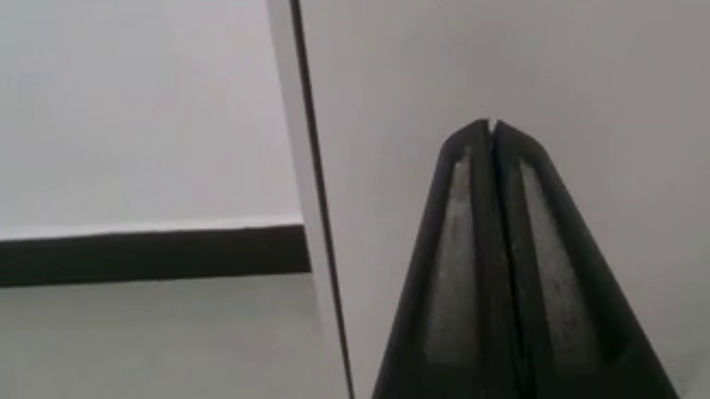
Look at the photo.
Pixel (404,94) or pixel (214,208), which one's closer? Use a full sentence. When pixel (214,208) and pixel (404,94) are compared by distance to the camera, the closer is pixel (404,94).
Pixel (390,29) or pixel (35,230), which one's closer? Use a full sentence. When pixel (35,230) and pixel (390,29) are compared by distance to the camera, the closer is pixel (390,29).
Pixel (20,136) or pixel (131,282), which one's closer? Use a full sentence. When pixel (131,282) and pixel (20,136) are compared by distance to the camera, the closer is pixel (20,136).
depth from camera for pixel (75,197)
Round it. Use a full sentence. The camera depth at pixel (75,197) is 73 centimetres.
